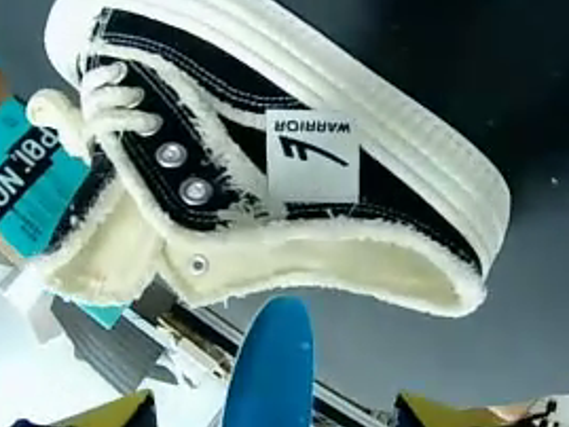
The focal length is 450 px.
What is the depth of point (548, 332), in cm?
23.3
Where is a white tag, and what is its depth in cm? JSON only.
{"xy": [311, 142], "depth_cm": 15.1}
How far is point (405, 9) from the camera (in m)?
0.14
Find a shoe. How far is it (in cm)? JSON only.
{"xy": [189, 66], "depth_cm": 16.2}
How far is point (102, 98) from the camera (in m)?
0.16
